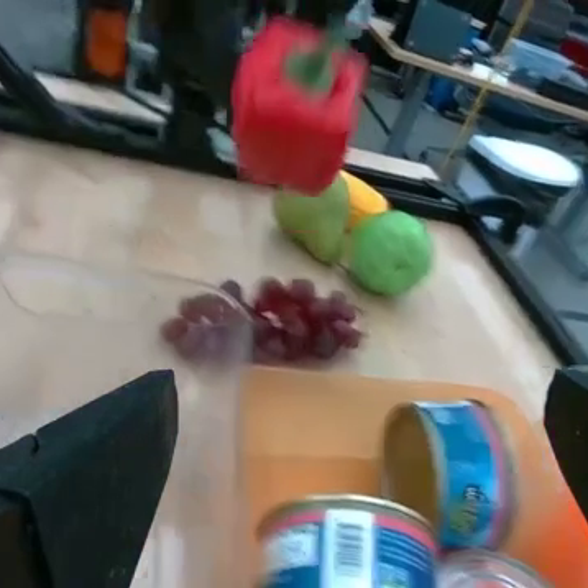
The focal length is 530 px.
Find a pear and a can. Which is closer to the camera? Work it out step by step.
Pear: at (311, 214), depth ≈ 49.8 cm
Can: at (347, 542), depth ≈ 20.7 cm
Depths: 20.7 < 49.8
Closer to the camera: can
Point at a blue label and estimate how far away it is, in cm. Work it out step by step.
Pixel: (460, 427)
Edges: (455, 403), (479, 545)
Apparent size = √((479 − 455)² + (545 − 403)²) = 144 px
Real size ≈ 7.2 cm
Distance from the camera = focal length × real size / apparent size = 530 × 7.2 / 144 = 26.5 cm
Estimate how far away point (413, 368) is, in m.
0.436
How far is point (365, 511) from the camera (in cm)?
21.7
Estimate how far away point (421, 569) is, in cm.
21.1
